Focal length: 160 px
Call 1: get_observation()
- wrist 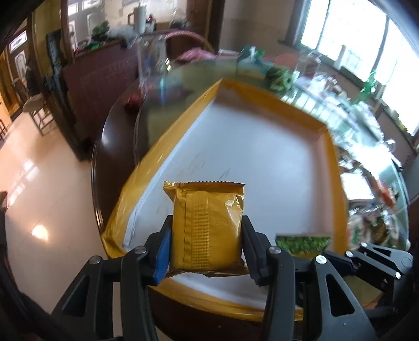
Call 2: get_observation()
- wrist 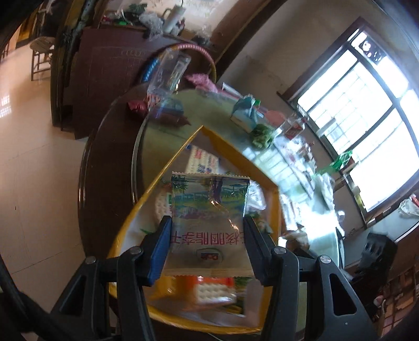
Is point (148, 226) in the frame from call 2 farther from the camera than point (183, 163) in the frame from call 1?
No
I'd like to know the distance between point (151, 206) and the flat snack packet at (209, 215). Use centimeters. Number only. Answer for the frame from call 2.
10.6
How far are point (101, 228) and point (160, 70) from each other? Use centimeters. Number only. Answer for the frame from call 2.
39.8
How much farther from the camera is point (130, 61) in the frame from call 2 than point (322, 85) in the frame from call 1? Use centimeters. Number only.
21.4
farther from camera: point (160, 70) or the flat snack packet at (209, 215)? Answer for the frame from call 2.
point (160, 70)
